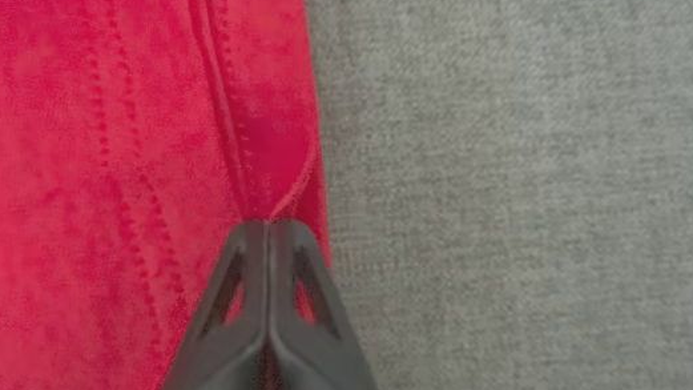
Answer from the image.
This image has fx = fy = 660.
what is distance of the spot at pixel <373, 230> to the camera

Roughly 0.106 m from the viewpoint.

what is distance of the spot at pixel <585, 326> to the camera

Roughly 0.106 m from the viewpoint.

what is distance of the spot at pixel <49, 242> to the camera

Roughly 0.100 m from the viewpoint.

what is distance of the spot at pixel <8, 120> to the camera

Roughly 0.102 m from the viewpoint.

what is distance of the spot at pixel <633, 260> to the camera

Roughly 0.106 m from the viewpoint.

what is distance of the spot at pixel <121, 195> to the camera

Roughly 0.100 m from the viewpoint.

